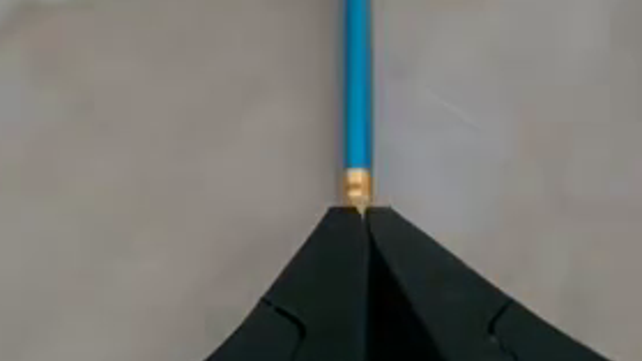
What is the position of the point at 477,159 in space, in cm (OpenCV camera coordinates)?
(2.9, -0.4, 14.1)

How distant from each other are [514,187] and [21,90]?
0.09 m

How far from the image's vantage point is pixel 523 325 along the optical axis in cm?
7.3

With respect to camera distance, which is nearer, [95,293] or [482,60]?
[95,293]

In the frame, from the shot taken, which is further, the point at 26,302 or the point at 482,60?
the point at 482,60

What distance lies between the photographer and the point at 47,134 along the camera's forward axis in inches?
5.16

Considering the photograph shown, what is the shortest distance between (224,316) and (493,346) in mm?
59

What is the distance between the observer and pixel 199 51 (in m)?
0.15

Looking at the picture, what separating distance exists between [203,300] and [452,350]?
0.196 ft

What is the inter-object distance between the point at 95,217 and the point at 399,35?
7.3 centimetres

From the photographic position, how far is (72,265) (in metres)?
0.12

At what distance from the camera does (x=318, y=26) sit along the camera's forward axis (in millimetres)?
154

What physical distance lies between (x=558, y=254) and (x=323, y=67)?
2.19 inches

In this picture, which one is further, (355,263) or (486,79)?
(486,79)

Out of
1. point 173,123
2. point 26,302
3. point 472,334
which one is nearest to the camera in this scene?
point 472,334

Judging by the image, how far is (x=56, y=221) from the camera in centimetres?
12.3

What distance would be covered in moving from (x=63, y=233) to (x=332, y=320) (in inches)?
2.57

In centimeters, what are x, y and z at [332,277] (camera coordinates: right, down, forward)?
(0.1, 1.0, 8.3)

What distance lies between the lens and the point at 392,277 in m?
0.08

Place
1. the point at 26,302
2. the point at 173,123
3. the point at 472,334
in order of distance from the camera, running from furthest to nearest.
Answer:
1. the point at 173,123
2. the point at 26,302
3. the point at 472,334

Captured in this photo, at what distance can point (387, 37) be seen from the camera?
6.09 inches

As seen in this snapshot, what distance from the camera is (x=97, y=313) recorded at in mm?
115

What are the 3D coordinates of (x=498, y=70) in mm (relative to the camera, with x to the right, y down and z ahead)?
(36, -23, 154)
